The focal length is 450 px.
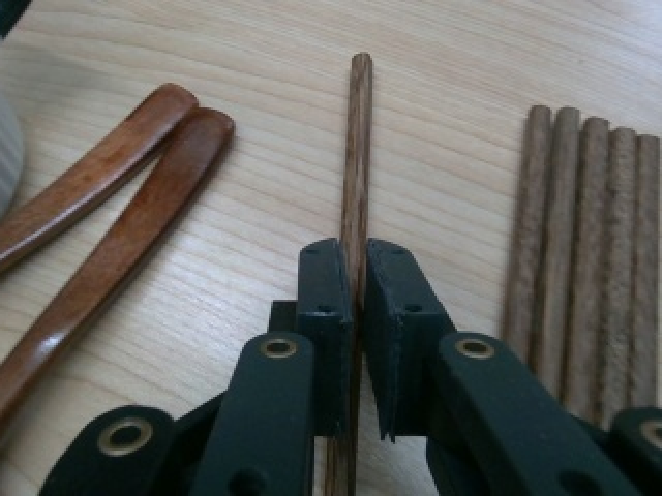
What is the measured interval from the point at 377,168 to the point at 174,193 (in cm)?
6.1

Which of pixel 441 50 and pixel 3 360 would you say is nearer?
pixel 3 360

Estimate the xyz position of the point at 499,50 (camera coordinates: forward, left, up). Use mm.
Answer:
(169, -63, 74)

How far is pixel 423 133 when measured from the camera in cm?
14.7

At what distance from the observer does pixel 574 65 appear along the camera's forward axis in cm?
16.7

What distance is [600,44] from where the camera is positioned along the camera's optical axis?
0.570 feet

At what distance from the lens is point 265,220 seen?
0.128 meters

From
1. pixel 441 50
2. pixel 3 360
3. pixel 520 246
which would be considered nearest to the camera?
pixel 3 360

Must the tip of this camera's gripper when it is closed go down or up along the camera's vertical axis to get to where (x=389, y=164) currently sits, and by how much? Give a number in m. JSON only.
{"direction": "up", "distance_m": 0.032}

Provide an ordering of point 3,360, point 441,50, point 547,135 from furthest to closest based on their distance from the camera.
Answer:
1. point 441,50
2. point 547,135
3. point 3,360

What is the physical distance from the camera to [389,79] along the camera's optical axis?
159 millimetres

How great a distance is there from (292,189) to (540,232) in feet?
0.231

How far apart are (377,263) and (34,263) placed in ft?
0.302

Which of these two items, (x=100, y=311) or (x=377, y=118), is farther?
(x=377, y=118)

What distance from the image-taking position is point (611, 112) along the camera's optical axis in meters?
0.156

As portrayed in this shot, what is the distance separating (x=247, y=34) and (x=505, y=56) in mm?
97

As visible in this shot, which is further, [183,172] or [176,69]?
[176,69]

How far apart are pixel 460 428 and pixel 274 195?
89 mm

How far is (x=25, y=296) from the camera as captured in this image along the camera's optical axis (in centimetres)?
11.2

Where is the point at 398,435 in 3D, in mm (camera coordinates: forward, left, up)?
(79, -12, -33)

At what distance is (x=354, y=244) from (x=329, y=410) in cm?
3.9

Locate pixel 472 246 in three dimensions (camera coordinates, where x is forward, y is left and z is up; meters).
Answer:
(0.127, -0.039, 0.000)

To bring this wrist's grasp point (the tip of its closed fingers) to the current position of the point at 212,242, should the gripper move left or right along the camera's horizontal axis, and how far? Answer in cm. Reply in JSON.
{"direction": "left", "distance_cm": 3.7}

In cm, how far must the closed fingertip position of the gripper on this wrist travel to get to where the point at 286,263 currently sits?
1.9

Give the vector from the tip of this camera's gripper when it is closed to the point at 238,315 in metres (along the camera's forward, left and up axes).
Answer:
(0.001, 0.028, -0.011)

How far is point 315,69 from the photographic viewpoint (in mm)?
159

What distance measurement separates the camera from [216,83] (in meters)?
0.154
